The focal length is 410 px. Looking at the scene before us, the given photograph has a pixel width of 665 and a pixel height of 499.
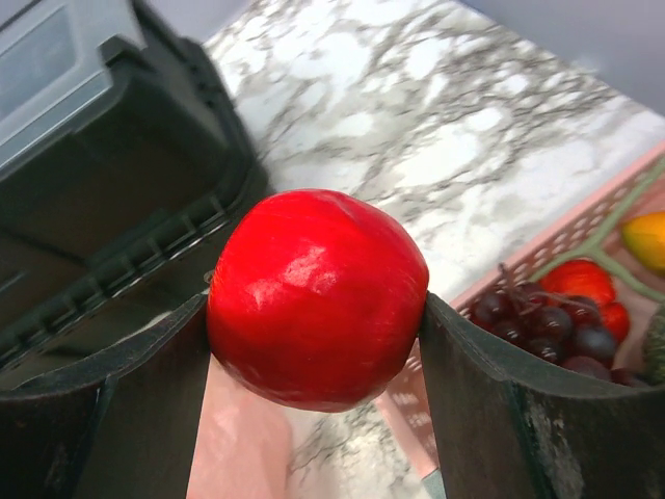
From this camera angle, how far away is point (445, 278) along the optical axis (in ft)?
1.082

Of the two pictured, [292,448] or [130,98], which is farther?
[292,448]

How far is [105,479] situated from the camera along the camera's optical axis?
73 mm

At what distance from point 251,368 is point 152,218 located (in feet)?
0.648

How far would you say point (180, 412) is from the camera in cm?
10.8

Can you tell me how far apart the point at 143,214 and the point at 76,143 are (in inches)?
2.48

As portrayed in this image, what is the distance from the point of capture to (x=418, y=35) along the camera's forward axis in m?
0.430

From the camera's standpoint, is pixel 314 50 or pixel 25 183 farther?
pixel 314 50

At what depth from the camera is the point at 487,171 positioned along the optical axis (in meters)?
0.349

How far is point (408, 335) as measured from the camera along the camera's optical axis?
0.125 meters

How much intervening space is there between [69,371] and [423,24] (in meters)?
0.466

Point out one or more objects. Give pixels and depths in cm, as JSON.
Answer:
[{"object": "glossy red round fruit", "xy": [317, 296], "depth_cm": 11.1}]

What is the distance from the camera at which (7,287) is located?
0.902ft

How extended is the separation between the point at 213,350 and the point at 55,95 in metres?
0.203

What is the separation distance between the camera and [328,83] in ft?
1.474

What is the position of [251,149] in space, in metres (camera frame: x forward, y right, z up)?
(0.304, -0.062, 0.077)

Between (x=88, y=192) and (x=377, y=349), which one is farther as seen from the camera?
(x=88, y=192)

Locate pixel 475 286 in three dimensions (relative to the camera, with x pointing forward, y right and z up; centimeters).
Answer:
(23.8, 8.2, -2.0)
